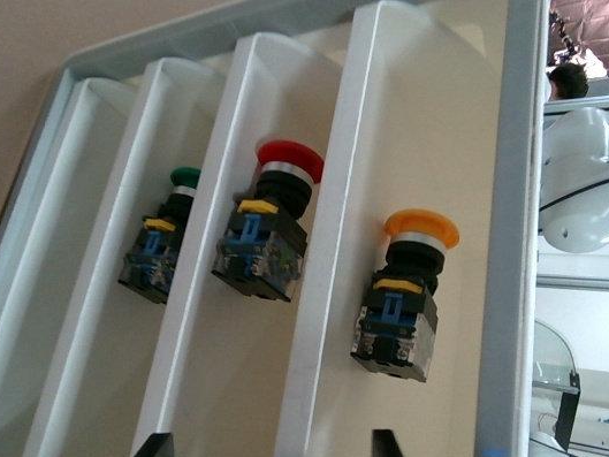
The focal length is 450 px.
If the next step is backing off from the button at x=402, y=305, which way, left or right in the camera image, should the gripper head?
left

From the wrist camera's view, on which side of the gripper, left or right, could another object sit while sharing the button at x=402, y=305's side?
right

